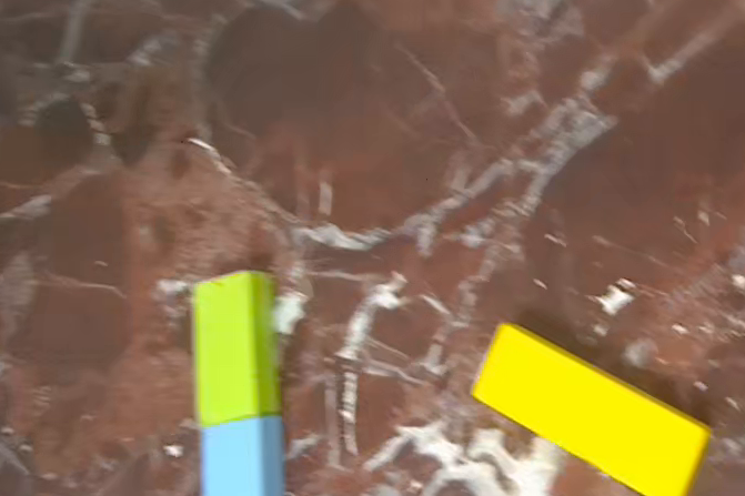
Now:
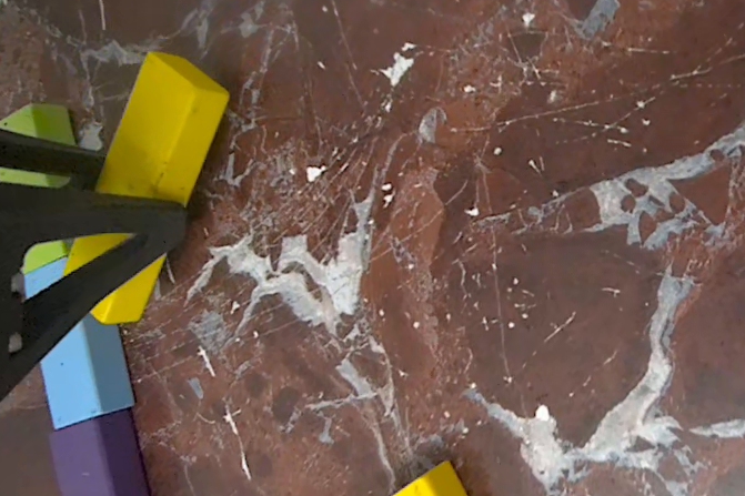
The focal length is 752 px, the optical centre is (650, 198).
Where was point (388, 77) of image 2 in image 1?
[603, 305]
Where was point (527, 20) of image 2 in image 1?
[739, 282]
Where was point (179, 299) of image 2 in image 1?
[355, 470]
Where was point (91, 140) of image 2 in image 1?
[291, 308]
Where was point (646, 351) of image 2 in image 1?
out of view
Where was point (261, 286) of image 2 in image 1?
[447, 470]
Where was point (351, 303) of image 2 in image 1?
out of view
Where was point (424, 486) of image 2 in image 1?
out of view
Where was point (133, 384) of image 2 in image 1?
out of view
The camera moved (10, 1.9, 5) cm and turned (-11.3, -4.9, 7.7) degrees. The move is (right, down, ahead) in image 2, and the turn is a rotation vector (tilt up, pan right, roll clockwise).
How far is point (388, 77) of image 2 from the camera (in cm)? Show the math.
Same point in image 1: (603, 305)
Lens distortion: small, but non-square pixels can throw off triangulation
Estimated depth ≈ 26.1 cm
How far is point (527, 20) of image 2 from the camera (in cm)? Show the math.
Same point in image 1: (739, 282)
Lens distortion: small, but non-square pixels can throw off triangulation
Estimated depth ≈ 24.2 cm
